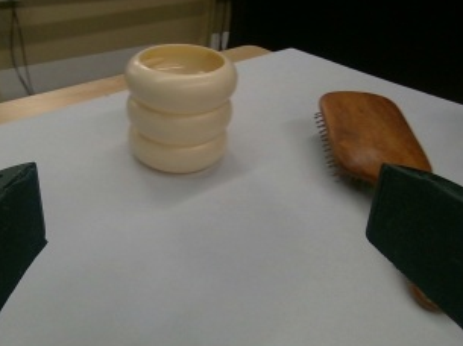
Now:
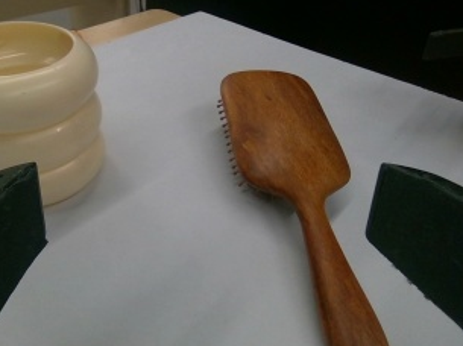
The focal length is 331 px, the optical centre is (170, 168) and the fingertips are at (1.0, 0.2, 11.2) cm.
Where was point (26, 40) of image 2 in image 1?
[183, 58]
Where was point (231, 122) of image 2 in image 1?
[329, 127]
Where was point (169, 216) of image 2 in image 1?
[277, 191]
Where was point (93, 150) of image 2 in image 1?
[221, 139]
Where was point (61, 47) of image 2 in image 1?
[209, 64]
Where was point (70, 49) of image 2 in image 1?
[222, 63]
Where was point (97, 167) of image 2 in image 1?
[221, 153]
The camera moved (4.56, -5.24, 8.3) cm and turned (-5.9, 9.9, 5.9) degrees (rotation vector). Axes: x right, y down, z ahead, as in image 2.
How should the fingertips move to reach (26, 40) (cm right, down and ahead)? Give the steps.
Match in image 1: (183, 58)
Lens distortion: small
Corrected for the turn = (183, 58) rotated by (5.9, -9.9, -5.9) degrees = (111, 19)
Shift in x = 111 - 26 = 85 px
Pixels from centre = 111 - 170 = -59 px
Depth = (focal length · move right - pixels from centre · move ahead) / shift = (331 · 4.56 - (-59) · 8.3) / 85 = (1509.36 - (-489.7)) / 85 = 1999.06 / 85 = 23.5 cm
Right of the camera = (x - centre x) · depth / focal length = (26 - 170) · 23.5 / 331 = -10.2 cm
Down from the camera = (y - centre y) · depth / focal length = (40 - 168) · 23.5 / 331 = -9.1 cm
From the fingertips = (right, down, depth) - fingertips = (-10.2, -9.1, 23.5) - (1.0, 0.2, 11.2) = (-11.2, -9.3, 12.3) cm
Between the fingers? no
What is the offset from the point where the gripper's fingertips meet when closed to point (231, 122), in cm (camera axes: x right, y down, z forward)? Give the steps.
Match in image 1: (329, 127)
Lens distortion: small
Corrected for the turn = (329, 127) rotated by (5.9, -9.9, -5.9) degrees = (259, 83)
Shift in y = 83 - 122 = -39 px
Pixels from centre = 83 - 168 = -85 px
Depth = (focal length · move down - pixels from centre · move ahead) / shift = (331 · (-5.24) - (-85) · 8.3) / (-39) = (-1734.44 - (-705.5)) / (-39) = -1028.94 / (-39) = 26.4 cm
Right of the camera = (x - centre x) · depth / focal length = (231 - 170) · 26.4 / 331 = 4.9 cm
Down from the camera = (y - centre y) · depth / focal length = (122 - 168) · 26.4 / 331 = -3.7 cm
From the fingertips = (right, down, depth) - fingertips = (4.9, -3.7, 26.4) - (1.0, 0.2, 11.2) = (3.9, -3.9, 15.2) cm
Between the fingers? no
